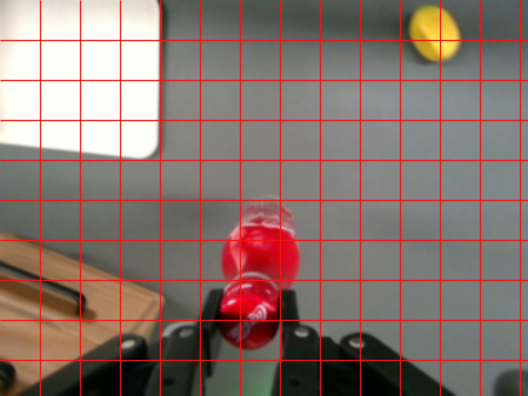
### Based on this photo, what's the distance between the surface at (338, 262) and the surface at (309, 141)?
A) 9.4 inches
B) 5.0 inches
A)

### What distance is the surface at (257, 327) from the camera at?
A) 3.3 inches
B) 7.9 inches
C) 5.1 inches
C)

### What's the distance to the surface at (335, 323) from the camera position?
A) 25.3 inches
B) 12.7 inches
A)

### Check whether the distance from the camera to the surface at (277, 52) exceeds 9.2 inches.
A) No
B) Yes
B)

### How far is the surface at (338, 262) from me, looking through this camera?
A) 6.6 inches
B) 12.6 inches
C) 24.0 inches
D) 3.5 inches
C)

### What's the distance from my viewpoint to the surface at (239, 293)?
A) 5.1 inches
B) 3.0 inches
A)

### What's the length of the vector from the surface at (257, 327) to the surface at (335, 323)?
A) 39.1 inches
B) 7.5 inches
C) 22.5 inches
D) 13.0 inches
C)

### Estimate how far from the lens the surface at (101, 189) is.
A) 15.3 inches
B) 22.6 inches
B)

